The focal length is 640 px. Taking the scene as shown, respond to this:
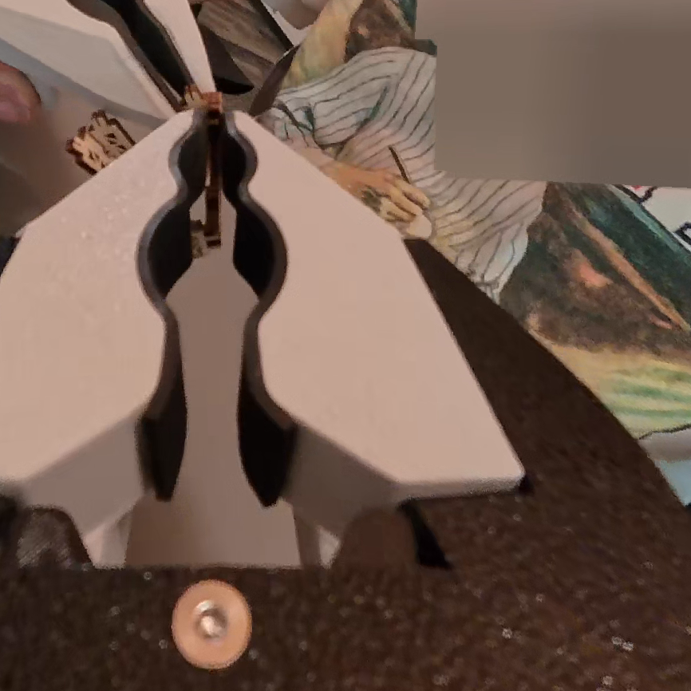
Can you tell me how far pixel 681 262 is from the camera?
1.035ft

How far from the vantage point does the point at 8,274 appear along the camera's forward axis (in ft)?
0.27

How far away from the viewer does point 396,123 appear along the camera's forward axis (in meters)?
0.38

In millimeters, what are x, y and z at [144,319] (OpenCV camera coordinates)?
(-26, -4, 80)

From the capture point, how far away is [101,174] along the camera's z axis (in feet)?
0.33

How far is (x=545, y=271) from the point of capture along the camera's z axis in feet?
1.11

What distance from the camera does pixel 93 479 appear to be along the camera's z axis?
0.07 metres

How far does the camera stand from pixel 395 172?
1.210ft

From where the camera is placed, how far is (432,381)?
0.265 ft

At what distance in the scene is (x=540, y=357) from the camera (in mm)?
86
